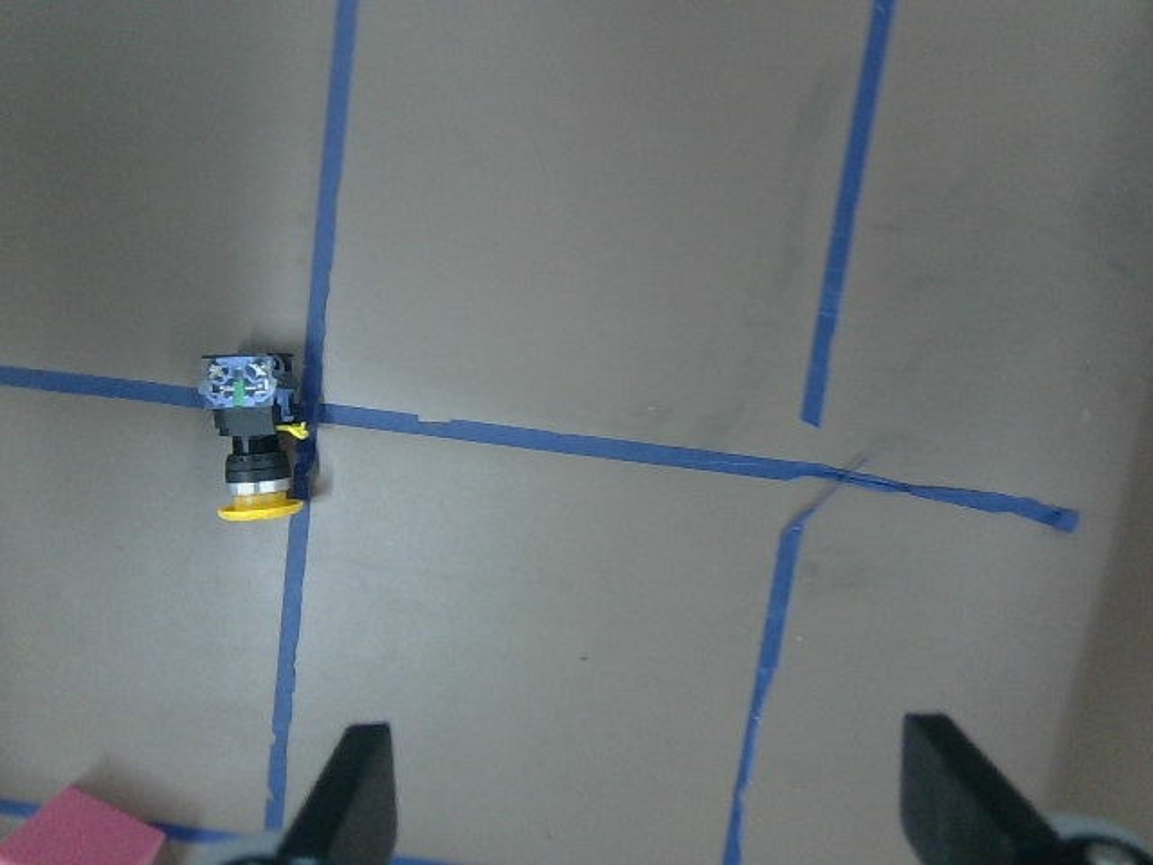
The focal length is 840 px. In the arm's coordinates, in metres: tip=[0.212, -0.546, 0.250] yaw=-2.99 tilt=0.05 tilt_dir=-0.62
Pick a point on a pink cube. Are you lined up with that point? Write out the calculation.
Pink cube: at (78, 829)
Where the gripper would land: (628, 516)
Error right in the picture ≈ -0.283 m
Error up in the picture ≈ -0.154 m
Picture right, in the arm's axes = (cos(yaw), sin(yaw)) = (cos(-2.99), sin(-2.99)) = (-0.989, -0.151)
Picture up, in the arm's axes = (-sin(yaw), cos(yaw)) = (0.151, -0.989)
Move = error right × picture right + error up × picture up = -0.283 × (-0.989, -0.151) + (-0.154) × (0.151, -0.989) = (0.257, 0.195) m
New position = tip + move = (0.212, -0.546) + (0.257, 0.195) = (0.469, -0.351) m
Length of the move = √(0.257² + 0.195²) = 0.323 m
Lined up (within 0.02 m)? 0.323 ≥ 0.02, so no
